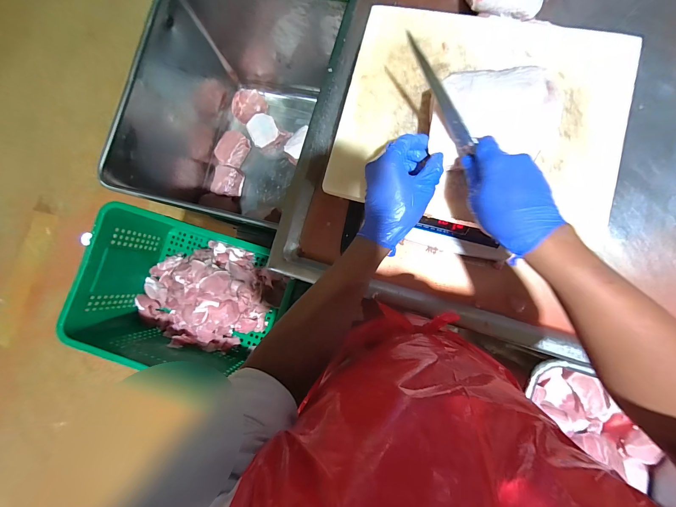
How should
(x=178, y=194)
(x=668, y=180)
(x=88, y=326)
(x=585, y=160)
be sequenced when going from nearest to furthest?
1. (x=585, y=160)
2. (x=668, y=180)
3. (x=88, y=326)
4. (x=178, y=194)

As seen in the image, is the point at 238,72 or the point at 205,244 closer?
the point at 205,244

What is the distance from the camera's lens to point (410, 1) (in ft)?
2.169

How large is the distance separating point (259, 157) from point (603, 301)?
1.310m

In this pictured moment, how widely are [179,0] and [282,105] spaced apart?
0.557 m

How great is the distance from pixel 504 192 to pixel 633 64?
31.6 cm

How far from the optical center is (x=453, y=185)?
42.3 centimetres

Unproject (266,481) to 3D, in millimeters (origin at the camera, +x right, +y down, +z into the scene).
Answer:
(-41, 131, 176)

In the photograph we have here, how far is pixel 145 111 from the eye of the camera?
974 millimetres

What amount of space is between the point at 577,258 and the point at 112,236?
0.968m

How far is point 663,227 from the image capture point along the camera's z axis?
1.844 feet

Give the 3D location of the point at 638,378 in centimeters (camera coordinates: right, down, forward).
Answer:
(25.8, 10.7, 26.3)

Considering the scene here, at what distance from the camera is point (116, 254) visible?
837 millimetres

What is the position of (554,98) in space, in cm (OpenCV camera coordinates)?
(25.6, -18.3, 36.3)

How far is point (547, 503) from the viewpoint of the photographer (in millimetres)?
166

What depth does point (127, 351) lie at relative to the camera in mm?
779

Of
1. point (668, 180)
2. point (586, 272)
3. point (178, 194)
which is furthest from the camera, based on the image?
point (178, 194)

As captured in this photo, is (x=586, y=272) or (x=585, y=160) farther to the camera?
(x=585, y=160)

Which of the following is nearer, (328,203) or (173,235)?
(328,203)

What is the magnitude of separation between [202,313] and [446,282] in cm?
64.7

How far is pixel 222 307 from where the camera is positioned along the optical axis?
84.4cm

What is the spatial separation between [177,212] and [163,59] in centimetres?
76.0

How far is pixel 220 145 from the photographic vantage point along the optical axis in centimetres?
130.7
